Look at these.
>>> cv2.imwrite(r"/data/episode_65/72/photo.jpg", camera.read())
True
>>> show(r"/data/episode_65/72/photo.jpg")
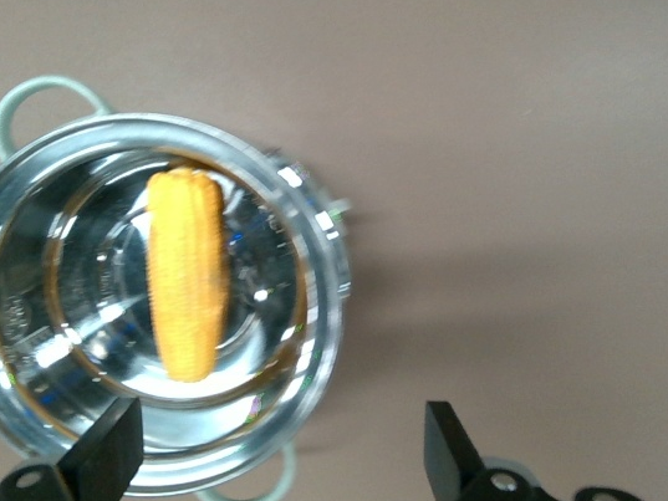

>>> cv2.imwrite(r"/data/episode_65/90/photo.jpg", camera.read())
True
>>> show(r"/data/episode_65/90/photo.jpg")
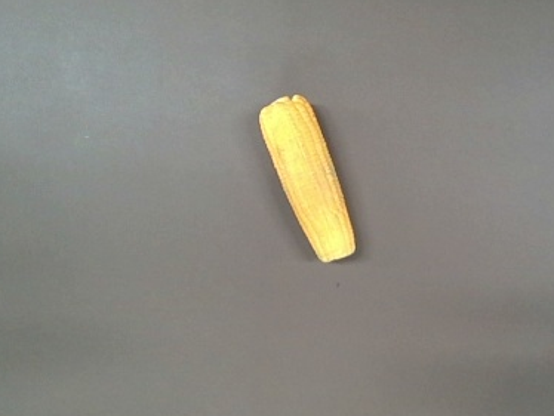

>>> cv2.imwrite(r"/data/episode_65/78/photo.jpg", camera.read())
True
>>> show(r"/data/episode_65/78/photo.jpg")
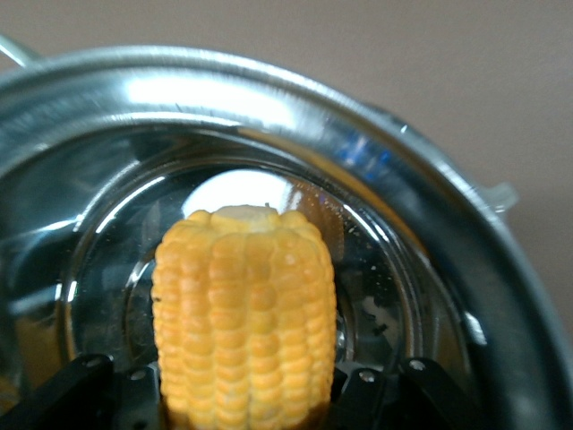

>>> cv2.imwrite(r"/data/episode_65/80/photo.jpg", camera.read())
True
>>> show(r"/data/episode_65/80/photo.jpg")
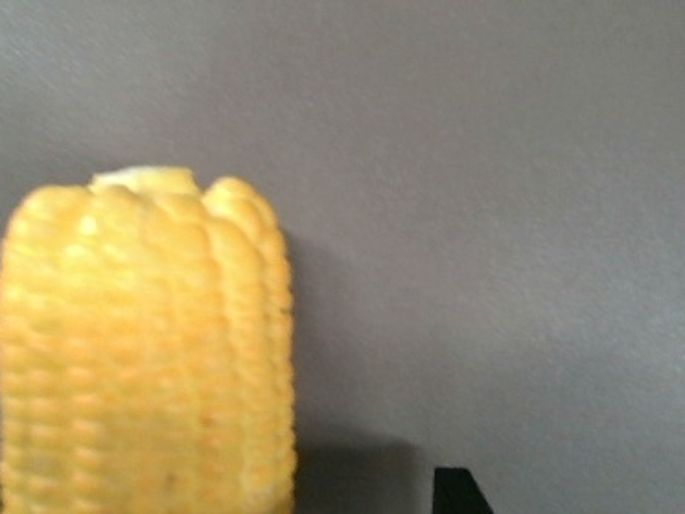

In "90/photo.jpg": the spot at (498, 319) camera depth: 543 millimetres
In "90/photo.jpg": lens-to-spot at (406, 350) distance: 557 millimetres
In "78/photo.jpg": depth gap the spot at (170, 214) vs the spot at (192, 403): 73 millimetres
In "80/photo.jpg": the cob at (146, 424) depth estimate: 106 millimetres
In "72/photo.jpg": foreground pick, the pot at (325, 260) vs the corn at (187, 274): the pot
